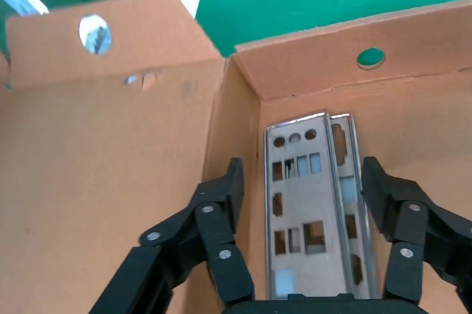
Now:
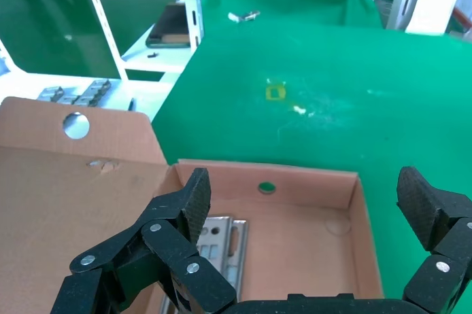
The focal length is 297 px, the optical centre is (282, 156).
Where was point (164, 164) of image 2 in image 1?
[218, 57]
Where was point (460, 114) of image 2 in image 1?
out of view
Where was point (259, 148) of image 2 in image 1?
[340, 13]
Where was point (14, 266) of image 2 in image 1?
[78, 220]
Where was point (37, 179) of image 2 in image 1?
[77, 115]
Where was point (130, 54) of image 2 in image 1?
out of view
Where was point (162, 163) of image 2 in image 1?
[215, 56]
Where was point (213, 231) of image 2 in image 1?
[307, 136]
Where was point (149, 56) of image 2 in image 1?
out of view
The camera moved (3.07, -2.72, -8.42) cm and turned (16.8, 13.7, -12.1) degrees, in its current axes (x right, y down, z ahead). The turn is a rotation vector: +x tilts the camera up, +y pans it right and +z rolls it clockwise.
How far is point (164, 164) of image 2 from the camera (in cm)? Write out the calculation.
Match in image 1: (218, 57)
Lens distortion: small
Without the rotation = (218, 57) rotated by (-16.8, -13.7, 12.1) degrees = (159, 125)
Parallax in y = 125 - 164 = -39 px
Pixels from centre = 125 - 156 = -31 px
Depth = (focal length × move down - pixels from centre × move ahead) / parallax = (297 × (-2.72) - (-31) × (-8.42)) / (-39) = (-807.84 - 261.02) / (-39) = -1068.86 / (-39) = 27.4 cm
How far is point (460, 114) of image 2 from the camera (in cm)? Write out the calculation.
Match in image 1: out of view, so can't triangulate
Depth by eye ≈ 44.0 cm
